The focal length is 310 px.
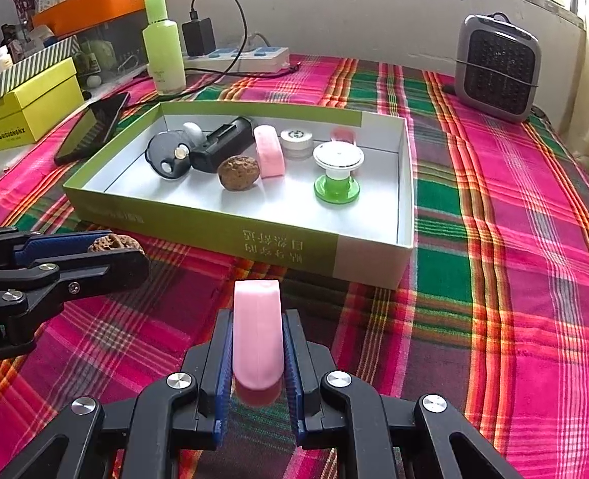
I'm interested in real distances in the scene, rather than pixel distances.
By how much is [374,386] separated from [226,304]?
8.9 centimetres

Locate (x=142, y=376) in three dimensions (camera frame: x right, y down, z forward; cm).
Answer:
(-7.6, 7.0, 13.6)

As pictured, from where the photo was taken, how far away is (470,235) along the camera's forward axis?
0.643 feet

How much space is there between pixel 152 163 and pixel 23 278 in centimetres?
16.5

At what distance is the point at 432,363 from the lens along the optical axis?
14.0 cm

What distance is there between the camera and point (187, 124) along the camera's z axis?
0.856 ft

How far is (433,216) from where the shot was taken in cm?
21.0

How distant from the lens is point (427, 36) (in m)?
0.479

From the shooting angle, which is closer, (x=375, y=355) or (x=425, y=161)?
(x=375, y=355)

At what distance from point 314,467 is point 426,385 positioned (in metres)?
0.066

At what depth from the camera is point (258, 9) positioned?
526 millimetres

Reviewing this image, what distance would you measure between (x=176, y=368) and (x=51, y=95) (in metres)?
0.501

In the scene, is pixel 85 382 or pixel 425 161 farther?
pixel 425 161

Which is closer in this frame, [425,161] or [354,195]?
[354,195]

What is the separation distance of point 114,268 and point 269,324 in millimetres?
71

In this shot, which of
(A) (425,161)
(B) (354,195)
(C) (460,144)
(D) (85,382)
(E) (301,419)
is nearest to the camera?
(E) (301,419)

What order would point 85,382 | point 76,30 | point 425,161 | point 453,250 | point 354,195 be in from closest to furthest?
point 85,382
point 453,250
point 354,195
point 425,161
point 76,30

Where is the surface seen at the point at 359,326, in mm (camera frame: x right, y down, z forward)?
(34, 44, 156)

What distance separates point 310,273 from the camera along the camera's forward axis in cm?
17.9

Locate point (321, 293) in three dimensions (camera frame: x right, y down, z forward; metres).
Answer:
(0.015, 0.029, 0.170)

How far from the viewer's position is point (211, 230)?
0.173 m

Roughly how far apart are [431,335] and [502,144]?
0.269m

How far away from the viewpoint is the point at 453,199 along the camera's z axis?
226mm
